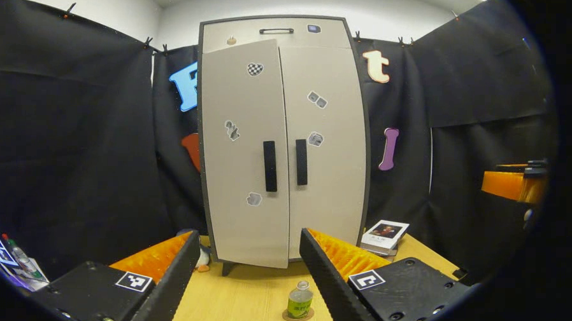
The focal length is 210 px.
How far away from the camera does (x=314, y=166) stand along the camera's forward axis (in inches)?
24.48

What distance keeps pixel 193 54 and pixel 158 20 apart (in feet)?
3.471

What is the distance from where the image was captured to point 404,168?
1272 millimetres

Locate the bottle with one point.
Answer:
[299, 301]

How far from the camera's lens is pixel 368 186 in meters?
0.659

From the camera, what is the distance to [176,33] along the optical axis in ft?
4.433

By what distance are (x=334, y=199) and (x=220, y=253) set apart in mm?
450

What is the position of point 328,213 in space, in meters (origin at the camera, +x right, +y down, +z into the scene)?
(0.146, 0.198, 0.655)

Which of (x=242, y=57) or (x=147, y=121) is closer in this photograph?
(x=242, y=57)

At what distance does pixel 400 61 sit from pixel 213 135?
1457 millimetres

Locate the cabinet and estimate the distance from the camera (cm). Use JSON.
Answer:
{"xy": [282, 140], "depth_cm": 54.1}

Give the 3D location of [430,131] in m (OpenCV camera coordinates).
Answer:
(1.095, -0.204, 1.234)

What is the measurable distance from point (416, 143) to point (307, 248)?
1461mm

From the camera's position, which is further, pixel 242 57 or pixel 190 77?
pixel 190 77

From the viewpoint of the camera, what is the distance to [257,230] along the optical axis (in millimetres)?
606

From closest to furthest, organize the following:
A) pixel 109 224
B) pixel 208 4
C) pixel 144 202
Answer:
pixel 109 224 → pixel 144 202 → pixel 208 4

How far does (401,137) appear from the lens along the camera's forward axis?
1.251 meters

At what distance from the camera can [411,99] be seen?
1216 millimetres

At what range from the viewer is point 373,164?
1262 millimetres
